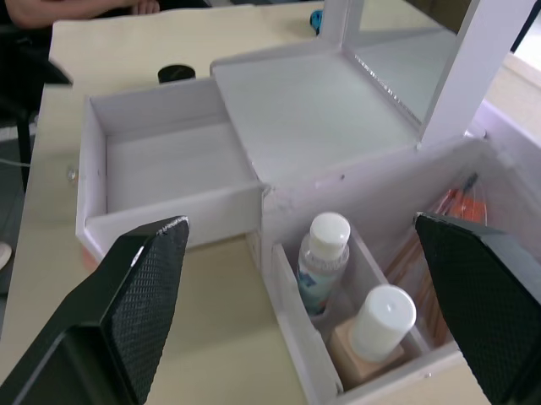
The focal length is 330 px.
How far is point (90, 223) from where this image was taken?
19.4 cm

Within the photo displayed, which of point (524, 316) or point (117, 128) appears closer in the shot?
point (524, 316)

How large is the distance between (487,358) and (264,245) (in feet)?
0.603

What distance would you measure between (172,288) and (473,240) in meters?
0.072

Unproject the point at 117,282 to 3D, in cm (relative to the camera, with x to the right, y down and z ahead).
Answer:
(-2.8, 1.5, 6.0)

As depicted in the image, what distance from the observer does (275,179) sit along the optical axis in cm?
20.8

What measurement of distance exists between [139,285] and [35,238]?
0.318m

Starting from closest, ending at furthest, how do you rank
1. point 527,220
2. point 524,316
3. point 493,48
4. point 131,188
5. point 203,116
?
1. point 524,316
2. point 493,48
3. point 527,220
4. point 131,188
5. point 203,116

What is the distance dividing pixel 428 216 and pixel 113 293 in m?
0.083

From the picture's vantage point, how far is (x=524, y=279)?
62 mm

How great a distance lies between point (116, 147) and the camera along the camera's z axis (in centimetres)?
29.1

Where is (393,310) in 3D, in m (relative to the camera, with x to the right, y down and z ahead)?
(0.059, 0.053, 0.159)

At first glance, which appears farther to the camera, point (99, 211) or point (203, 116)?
point (203, 116)

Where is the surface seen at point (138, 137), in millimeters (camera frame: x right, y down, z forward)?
(-121, -56, 300)

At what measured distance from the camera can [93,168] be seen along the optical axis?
23.4cm

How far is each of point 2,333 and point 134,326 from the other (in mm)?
277

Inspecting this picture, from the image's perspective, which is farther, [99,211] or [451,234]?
[99,211]

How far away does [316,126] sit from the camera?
0.244m

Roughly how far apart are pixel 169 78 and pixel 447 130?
14.72 inches

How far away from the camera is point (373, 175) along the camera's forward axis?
8.94 inches

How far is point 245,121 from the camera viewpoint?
24.6 cm

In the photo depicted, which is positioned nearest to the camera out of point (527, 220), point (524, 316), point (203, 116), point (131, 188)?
point (524, 316)

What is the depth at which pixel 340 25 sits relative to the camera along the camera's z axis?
0.305 metres
